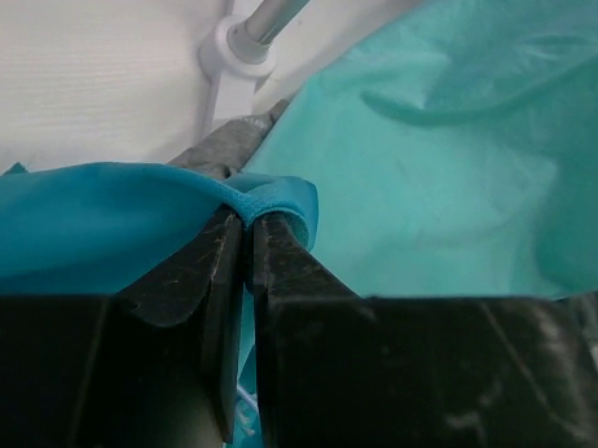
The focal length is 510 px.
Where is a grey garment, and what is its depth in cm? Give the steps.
Location: (228, 148)
Edges: (224, 125), (247, 160)
Apparent span = √((247 - 224)² + (160 - 125)²) = 42 px
Physical span ≈ 2.9 cm
Depth = focal length · physical span / apparent span = 510 · 2.9 / 42 = 35.2 cm
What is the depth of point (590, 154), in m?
0.415
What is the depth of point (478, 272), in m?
0.410
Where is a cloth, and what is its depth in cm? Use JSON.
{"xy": [495, 137], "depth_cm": 43.8}
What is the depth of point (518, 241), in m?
0.435
